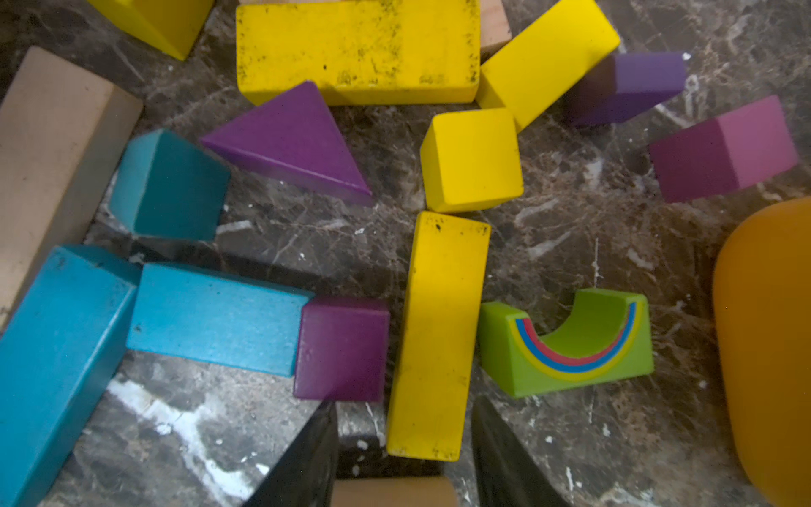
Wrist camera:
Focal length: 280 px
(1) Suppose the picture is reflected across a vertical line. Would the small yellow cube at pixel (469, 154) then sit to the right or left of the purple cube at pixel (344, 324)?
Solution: Left
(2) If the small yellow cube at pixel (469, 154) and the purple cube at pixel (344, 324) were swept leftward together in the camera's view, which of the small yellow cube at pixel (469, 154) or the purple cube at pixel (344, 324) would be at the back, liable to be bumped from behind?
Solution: The small yellow cube
